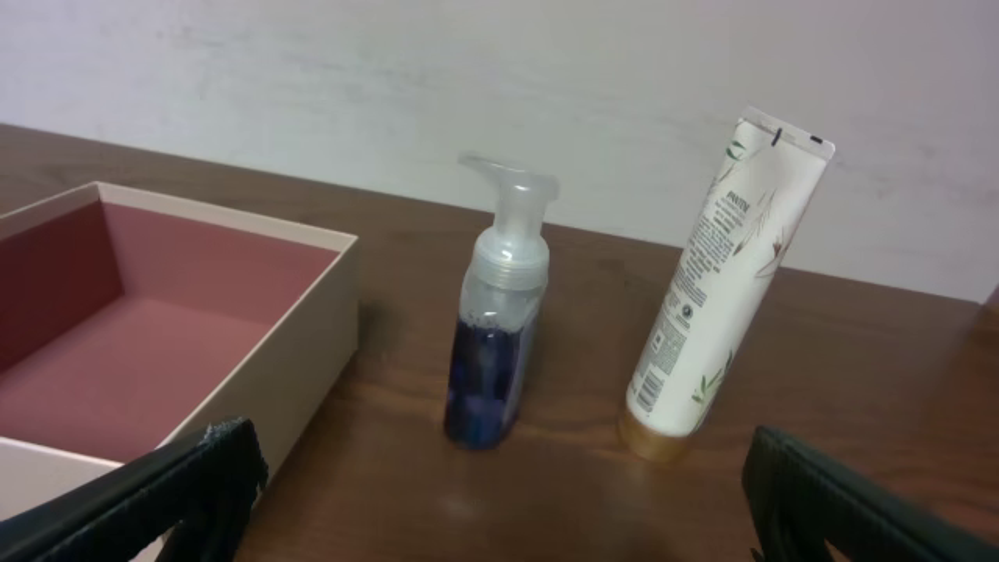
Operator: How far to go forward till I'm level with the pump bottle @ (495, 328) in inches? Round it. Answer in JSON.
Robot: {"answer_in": 6}
